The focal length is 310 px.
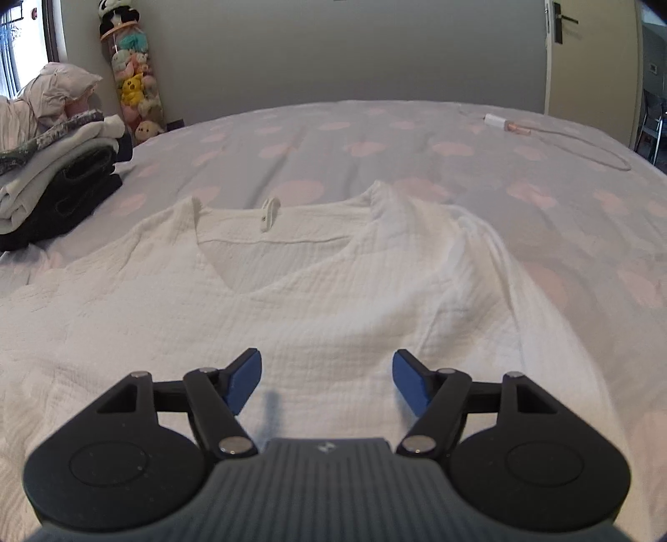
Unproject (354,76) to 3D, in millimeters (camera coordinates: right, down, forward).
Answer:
(153, -1147, 1482)

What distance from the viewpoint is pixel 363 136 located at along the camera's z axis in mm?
549

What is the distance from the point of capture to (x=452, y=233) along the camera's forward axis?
261mm

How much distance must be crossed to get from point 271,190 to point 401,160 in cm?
20.0

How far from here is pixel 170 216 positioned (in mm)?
340

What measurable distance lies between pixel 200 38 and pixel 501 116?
1808 mm

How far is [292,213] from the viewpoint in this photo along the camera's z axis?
0.341 m

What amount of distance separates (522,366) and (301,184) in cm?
33.9

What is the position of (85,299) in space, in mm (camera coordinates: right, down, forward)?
(-269, 19, 272)

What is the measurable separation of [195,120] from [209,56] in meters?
0.465

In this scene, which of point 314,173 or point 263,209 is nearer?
point 263,209

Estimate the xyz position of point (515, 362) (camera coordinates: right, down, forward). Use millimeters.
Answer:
(119, 51, 169)

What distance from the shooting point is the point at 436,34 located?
4.027 feet

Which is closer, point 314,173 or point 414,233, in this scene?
point 414,233

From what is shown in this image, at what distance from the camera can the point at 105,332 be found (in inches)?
9.08

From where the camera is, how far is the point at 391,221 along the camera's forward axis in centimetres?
27.7

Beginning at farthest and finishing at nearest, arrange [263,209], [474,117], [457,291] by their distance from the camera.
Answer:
[474,117] > [263,209] > [457,291]

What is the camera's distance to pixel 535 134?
546 millimetres

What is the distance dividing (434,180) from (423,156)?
0.100 m

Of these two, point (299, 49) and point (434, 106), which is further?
point (299, 49)

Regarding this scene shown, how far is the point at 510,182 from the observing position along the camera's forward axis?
1.197 ft

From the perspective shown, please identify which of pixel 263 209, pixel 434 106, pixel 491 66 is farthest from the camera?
pixel 491 66

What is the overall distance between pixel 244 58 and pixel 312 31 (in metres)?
0.442
